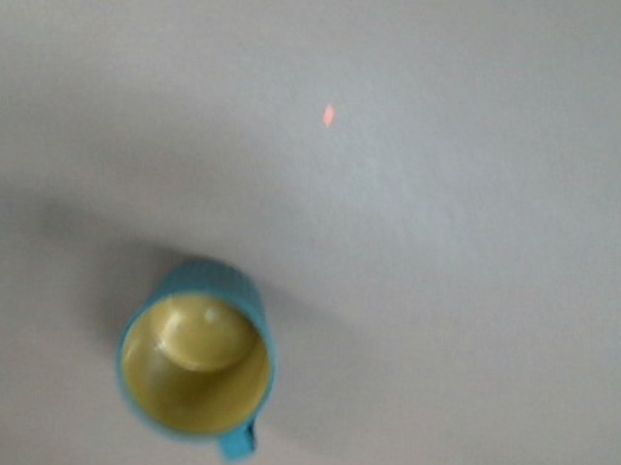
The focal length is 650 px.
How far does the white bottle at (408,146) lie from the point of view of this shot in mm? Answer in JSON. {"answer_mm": null}
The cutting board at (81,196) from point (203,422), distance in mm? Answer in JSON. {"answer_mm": null}
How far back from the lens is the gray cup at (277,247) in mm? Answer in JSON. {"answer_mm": null}
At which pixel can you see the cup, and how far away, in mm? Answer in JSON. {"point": [195, 361], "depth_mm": 407}
